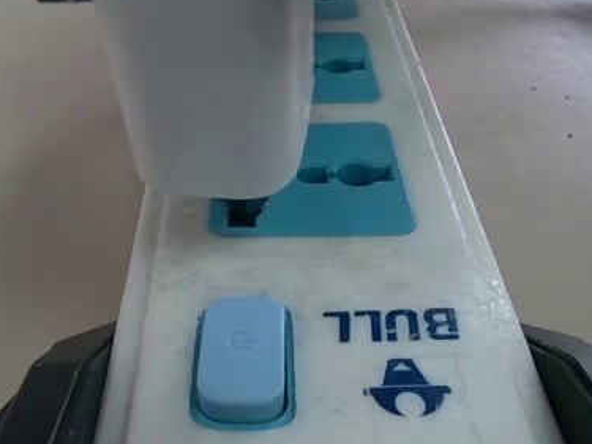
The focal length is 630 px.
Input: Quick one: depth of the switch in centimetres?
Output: 8.1
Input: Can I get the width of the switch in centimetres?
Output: 1.2
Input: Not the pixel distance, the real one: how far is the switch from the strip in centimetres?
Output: 1.1
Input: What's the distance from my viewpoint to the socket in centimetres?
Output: 11.0
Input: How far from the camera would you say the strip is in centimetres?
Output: 7.8
